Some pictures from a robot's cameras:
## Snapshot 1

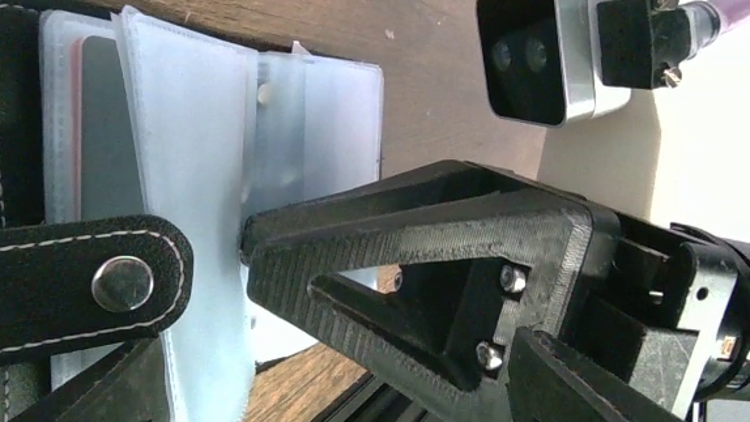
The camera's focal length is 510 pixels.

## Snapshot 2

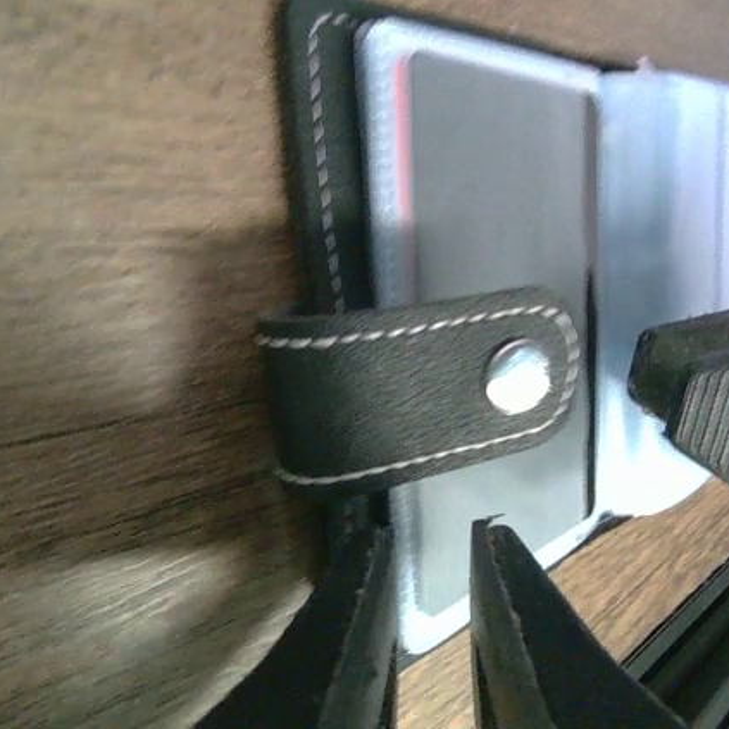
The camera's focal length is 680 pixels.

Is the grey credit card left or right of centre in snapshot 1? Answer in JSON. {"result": "left"}
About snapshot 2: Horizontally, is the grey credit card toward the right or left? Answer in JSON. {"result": "right"}
